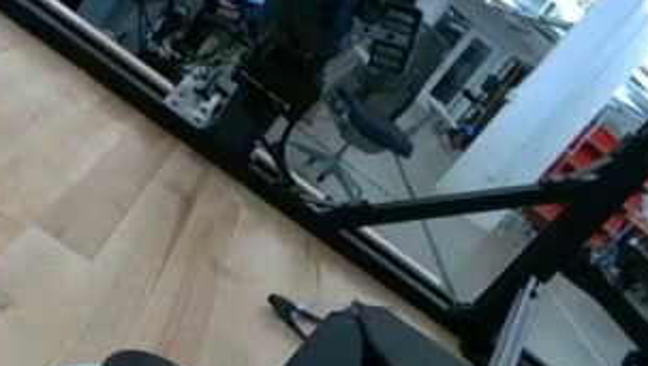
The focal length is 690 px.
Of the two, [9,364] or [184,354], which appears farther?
[184,354]

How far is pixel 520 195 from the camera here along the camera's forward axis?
797 millimetres

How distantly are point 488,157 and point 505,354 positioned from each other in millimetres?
3942

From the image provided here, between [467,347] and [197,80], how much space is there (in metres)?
0.437

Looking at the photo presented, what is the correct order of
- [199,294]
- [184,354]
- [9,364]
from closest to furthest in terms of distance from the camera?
1. [9,364]
2. [184,354]
3. [199,294]

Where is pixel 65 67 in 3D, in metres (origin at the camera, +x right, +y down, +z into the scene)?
(-0.267, -0.118, 0.704)

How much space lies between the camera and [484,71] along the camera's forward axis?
16.071 feet

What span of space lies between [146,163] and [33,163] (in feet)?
0.477

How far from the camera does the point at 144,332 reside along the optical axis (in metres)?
0.406

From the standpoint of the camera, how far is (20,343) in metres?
0.332

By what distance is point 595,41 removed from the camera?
441.4cm

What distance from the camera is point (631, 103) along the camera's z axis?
4.542m

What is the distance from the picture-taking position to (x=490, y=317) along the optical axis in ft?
2.609

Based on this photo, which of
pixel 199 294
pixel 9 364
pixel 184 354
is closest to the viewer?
pixel 9 364

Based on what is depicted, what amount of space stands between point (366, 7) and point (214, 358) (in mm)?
318

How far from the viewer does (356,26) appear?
611 millimetres

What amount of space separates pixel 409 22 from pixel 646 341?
0.536 meters

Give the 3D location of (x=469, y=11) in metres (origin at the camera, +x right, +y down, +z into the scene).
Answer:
(1.017, -1.203, 5.019)

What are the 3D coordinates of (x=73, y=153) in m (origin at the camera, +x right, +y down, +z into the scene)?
(-0.203, -0.024, 0.550)

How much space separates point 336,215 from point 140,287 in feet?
1.189

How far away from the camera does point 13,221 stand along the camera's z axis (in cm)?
41.5

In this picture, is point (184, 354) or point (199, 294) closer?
point (184, 354)
